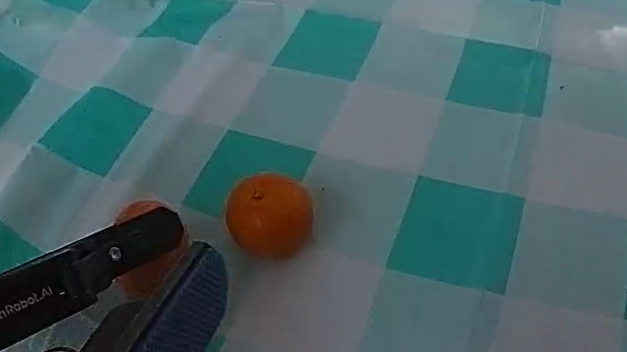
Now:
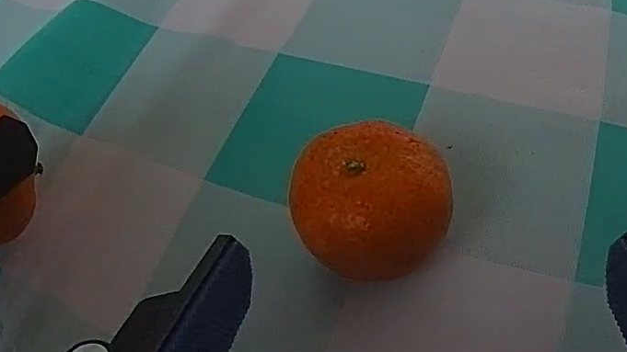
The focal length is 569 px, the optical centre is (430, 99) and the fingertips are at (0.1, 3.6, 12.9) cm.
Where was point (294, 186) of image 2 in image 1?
[228, 207]
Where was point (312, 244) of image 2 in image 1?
[237, 237]
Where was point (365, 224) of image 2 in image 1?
[262, 225]
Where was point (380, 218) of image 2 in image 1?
[269, 222]
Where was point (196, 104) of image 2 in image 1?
[176, 161]
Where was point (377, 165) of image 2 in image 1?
[269, 195]
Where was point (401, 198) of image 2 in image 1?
[281, 211]
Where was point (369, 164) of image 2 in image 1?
[265, 194]
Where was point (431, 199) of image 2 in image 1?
[298, 214]
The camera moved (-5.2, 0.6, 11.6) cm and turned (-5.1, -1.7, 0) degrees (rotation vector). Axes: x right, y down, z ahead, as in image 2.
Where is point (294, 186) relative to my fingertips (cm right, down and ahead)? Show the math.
In image 1: (228, 207)
Lens distortion: too large to triangulate
Depth by eye ≈ 13.4 cm
Right of the camera = (x − centre x) × depth ÷ focal length = (294 − 430) × 13.4 ÷ 569 = -3.2 cm
Down from the camera = (y − centre y) × depth ÷ focal length = (186 − 99) × 13.4 ÷ 569 = 2.0 cm
Offset = (right, down, depth) − fingertips = (-3.2, 2.0, 13.4) − (0.1, 3.6, 12.9) = (-3.3, -1.6, 0.5) cm
Would closing now pinch that exact spot? maybe
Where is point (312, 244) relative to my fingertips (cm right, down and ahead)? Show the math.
In image 1: (237, 237)
Lens distortion: too large to triangulate
Depth by eye ≈ 13.0 cm
Right of the camera = (x − centre x) × depth ÷ focal length = (312 − 430) × 13.0 ÷ 569 = -2.7 cm
Down from the camera = (y − centre y) × depth ÷ focal length = (244 − 99) × 13.0 ÷ 569 = 3.3 cm
Offset = (right, down, depth) − fingertips = (-2.7, 3.3, 13.0) − (0.1, 3.6, 12.9) = (-2.8, -0.3, 0.1) cm
Would closing now pinch that exact spot? maybe
